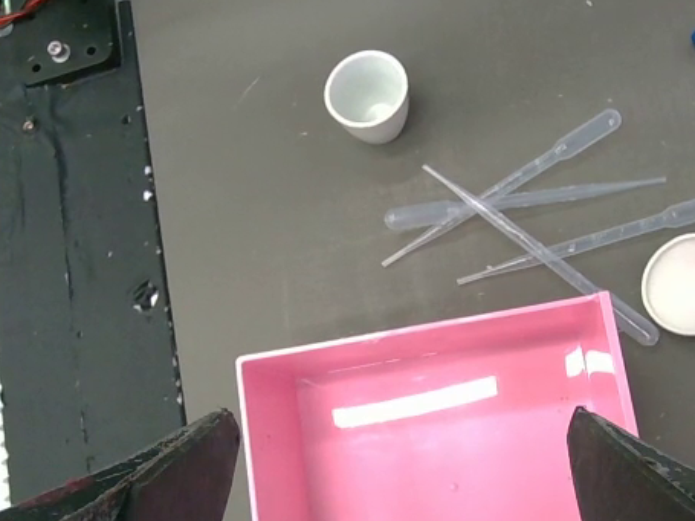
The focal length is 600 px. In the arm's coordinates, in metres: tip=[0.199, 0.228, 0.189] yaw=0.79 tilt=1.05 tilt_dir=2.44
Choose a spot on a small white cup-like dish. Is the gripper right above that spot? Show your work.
Small white cup-like dish: at (367, 89)
Going straight down, the gripper lands at: (450, 442)
Gap right in the image ~ -0.044 m
Gap up in the image ~ 0.198 m
Image right, in the arm's axes = (cos(yaw), sin(yaw)) = (cos(0.79), sin(0.79)) = (0.704, 0.710)
Image up, in the arm's axes = (-sin(yaw), cos(yaw)) = (-0.710, 0.704)
Move = gap right * image right + gap up * image up = -0.044 * (0.704, 0.710) + 0.198 * (-0.710, 0.704) = (-0.172, 0.108) m
Goal = tip + move = (0.199, 0.228) + (-0.172, 0.108) = (0.027, 0.336) m
Distance to move = sqrt((-0.172)**2 + 0.108**2) = 0.203 m
Lined up (within 0.02 m)? 0.203 >= 0.02, so no
